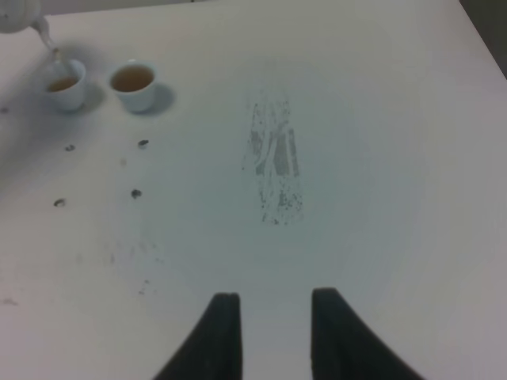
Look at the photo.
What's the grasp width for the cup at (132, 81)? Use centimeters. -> Around 4.9 centimeters, I'd say.
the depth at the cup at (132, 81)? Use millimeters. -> The cup at (132, 81) sits about 525 millimeters away.
